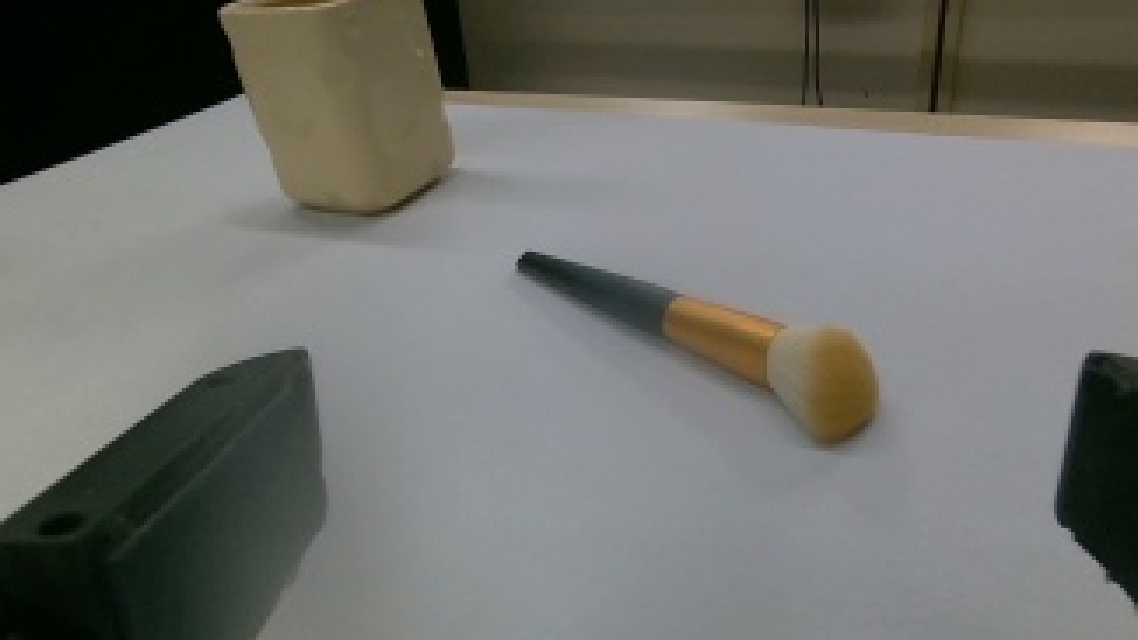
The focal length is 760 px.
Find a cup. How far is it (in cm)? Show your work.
Pixel: (334, 50)
Edges: (259, 118), (435, 74)
Span in the image = sqrt((435 - 259)**2 + (118 - 74)**2) = 181 px
Actual span ~ 9.4 cm
Distance = focal length * actual span / span in the image = 760 * 9.4 / 181 = 39.5 cm
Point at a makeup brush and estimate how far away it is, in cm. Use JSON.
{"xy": [807, 361], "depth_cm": 22.3}
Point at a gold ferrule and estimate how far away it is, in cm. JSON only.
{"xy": [730, 333], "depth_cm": 25.1}
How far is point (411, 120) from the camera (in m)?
0.41
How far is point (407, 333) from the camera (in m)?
0.30
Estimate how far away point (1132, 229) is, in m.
0.31
